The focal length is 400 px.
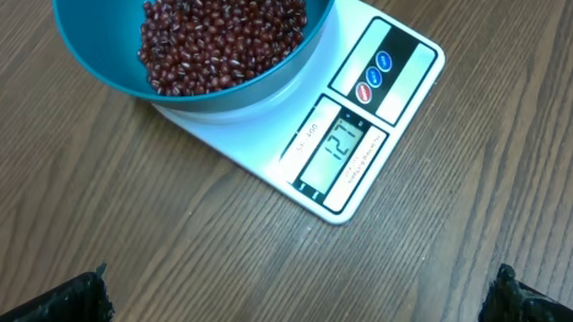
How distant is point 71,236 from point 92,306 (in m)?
0.243

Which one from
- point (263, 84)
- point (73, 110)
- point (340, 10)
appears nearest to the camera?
point (263, 84)

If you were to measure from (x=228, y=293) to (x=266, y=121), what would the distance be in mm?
122

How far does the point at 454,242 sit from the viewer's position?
0.866 feet

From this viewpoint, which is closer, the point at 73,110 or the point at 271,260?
the point at 271,260

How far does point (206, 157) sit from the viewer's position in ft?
0.994

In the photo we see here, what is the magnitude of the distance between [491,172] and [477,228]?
4.1cm

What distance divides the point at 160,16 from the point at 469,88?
229 millimetres

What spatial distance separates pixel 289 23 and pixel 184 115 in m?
0.092

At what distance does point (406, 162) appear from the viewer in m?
0.281

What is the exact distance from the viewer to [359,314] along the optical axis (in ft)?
0.856

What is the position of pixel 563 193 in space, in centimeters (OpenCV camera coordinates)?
(19.0, 2.2, 26.1)

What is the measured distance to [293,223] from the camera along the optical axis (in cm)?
28.2

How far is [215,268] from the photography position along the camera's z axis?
0.281 meters

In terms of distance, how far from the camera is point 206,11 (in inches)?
10.51

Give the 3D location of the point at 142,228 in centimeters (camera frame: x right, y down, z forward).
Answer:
(-10.6, 5.0, 29.6)

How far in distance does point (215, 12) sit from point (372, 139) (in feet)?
0.446

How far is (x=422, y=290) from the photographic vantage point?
0.259m

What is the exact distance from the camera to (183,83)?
0.256 m

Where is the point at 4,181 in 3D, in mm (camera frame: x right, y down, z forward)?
(-224, 16, 322)

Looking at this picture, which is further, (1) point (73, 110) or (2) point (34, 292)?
(1) point (73, 110)

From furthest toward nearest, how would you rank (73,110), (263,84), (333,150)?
(73,110) → (333,150) → (263,84)

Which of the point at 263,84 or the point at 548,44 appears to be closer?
the point at 263,84
